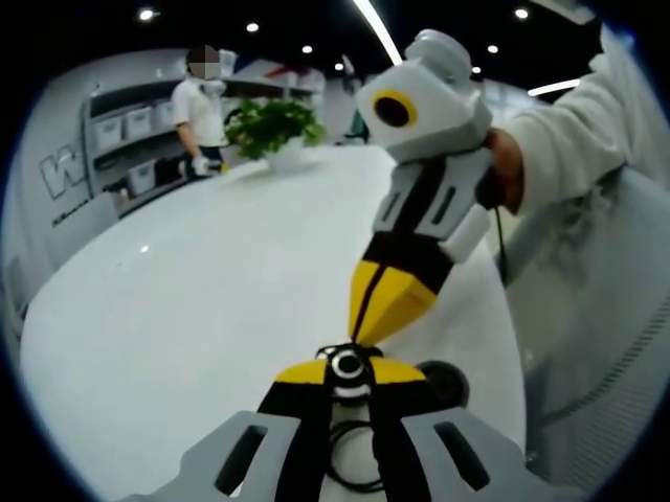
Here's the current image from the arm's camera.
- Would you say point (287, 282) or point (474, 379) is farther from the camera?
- Point (287, 282), I'd say.
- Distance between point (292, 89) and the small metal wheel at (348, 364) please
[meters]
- About 3.889 metres.
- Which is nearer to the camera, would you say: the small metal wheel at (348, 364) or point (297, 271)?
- I'd say the small metal wheel at (348, 364).
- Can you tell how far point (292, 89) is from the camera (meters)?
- Maybe 2.753 metres.
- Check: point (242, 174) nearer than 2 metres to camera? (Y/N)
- Y.
